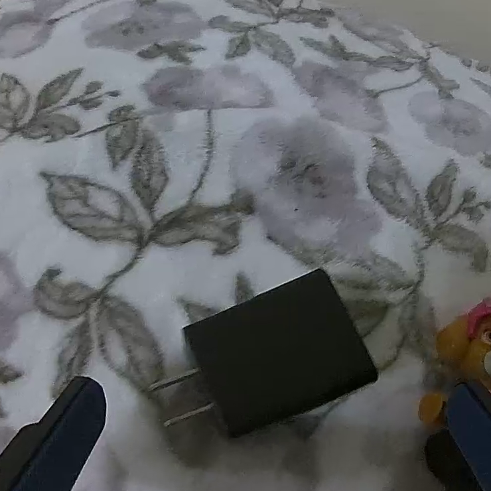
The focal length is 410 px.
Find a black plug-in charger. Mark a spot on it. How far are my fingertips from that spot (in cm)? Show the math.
Where the fingertips would meet: pixel (272, 371), depth ≈ 13.1 cm
Black plug-in charger: pixel (279, 353), depth ≈ 12.1 cm
Forward = object depth - fingertip depth = 12.1 - 13.1 = -1.0 cm
Right of the fingertips ≈ 0.2 cm
Down from the fingertips ≈ -0.8 cm
Total distance = sqrt(forward^2 + right^2 + down^2) = sqrt((-1.0)^2 + 0.2^2 + (-0.8)^2) = 1.3 cm
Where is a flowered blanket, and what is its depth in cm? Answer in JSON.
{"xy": [142, 154], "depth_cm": 17.1}
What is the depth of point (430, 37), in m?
0.287
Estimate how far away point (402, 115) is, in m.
0.226
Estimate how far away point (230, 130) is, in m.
0.183
